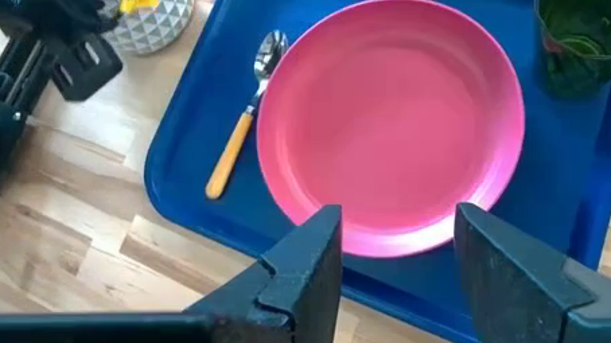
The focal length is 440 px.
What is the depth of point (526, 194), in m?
0.397
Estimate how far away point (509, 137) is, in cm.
37.9
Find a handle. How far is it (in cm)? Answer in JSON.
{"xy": [224, 167], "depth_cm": 46.6}
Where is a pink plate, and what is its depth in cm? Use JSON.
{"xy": [390, 116], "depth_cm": 43.6}
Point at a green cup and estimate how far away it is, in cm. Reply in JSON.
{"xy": [603, 6], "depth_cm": 36.0}
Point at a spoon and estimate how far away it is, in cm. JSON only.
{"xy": [275, 45], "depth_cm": 47.8}
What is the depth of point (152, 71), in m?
0.539
